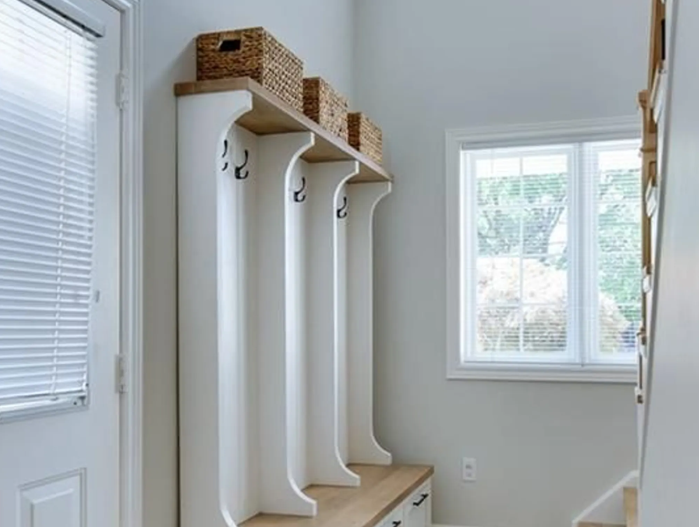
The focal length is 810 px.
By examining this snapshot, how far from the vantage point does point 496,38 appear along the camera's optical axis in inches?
170

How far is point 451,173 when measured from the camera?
4.34 m

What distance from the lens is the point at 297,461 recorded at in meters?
3.45

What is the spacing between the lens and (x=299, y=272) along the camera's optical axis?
361 centimetres

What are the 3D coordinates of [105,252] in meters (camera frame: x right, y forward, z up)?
(-0.66, 2.16, 0.03)

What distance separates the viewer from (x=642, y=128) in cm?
286

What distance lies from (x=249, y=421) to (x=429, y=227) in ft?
5.79

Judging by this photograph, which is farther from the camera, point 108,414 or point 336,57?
point 336,57

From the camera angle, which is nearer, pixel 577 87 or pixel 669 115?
pixel 669 115

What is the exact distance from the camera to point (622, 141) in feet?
13.5

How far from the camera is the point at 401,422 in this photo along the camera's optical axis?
14.3 feet

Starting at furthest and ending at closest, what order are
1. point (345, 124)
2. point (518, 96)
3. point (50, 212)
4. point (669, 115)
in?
point (518, 96) > point (345, 124) > point (50, 212) > point (669, 115)

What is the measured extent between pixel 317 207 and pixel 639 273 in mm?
1676

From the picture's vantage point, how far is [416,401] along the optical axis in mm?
4333

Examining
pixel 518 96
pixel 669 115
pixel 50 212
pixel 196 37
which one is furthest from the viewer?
pixel 518 96

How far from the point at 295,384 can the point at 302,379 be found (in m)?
0.13

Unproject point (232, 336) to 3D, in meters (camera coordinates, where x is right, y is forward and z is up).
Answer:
(-0.42, 2.86, -0.26)

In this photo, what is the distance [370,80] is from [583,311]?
1.69 meters

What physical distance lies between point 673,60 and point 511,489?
312 centimetres

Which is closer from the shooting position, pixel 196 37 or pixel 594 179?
pixel 196 37

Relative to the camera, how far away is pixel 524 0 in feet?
14.1

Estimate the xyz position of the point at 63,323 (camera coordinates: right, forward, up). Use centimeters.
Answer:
(-71, 198, -15)

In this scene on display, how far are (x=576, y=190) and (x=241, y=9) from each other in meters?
1.99
